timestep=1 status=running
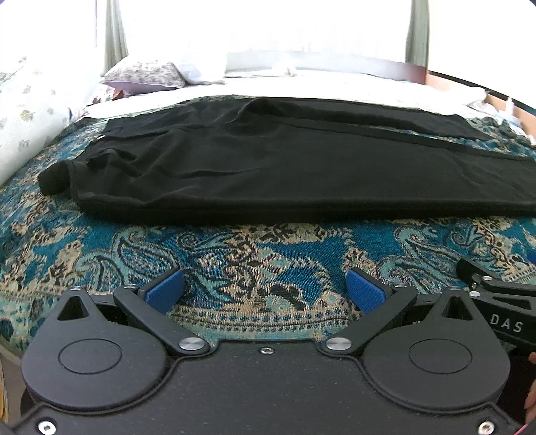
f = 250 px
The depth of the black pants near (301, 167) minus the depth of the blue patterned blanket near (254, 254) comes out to 9.0 centimeters.
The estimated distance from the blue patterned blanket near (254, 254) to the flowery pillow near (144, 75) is 113.3 centimeters.
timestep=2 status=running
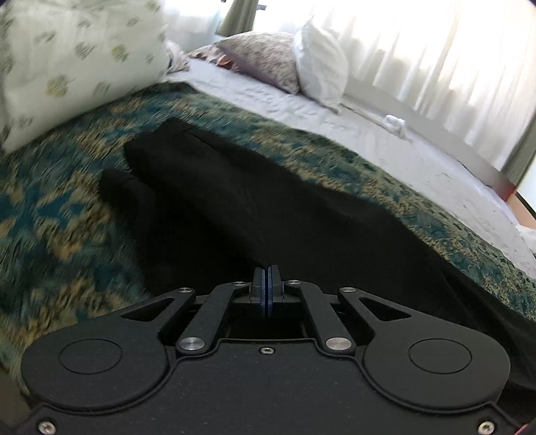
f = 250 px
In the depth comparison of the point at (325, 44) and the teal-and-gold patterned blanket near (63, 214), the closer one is the teal-and-gold patterned blanket near (63, 214).
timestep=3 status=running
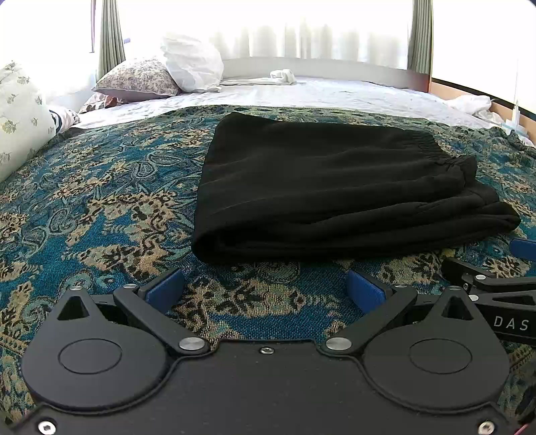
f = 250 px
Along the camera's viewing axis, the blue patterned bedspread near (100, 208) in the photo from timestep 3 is 21.6 centimeters out.
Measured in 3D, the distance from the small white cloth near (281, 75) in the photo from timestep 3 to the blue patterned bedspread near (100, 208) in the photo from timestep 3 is 115.6 centimeters.
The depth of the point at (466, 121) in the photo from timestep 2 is 117.5 centimeters.
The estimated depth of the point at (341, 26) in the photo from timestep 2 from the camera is 121.9 centimeters.
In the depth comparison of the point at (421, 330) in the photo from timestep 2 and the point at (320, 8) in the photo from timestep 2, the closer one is the point at (421, 330) in the photo from timestep 2.
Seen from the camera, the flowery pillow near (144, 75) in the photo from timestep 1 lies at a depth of 91.4 centimeters.
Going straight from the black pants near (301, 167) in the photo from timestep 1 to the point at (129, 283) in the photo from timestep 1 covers 18.5 centimeters.
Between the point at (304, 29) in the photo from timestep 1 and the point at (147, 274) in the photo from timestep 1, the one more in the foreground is the point at (147, 274) in the photo from timestep 1.
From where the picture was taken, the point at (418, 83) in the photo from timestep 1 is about 139.8 centimeters away.
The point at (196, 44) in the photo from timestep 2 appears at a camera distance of 130.0 centimeters.
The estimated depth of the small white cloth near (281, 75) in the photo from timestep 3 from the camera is 112.3 centimeters.
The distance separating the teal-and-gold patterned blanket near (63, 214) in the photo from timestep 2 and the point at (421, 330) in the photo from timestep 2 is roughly 29.3 centimeters.
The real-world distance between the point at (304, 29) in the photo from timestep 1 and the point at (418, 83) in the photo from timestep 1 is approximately 89.8 centimeters.
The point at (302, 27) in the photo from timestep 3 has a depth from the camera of 129.0 centimeters.
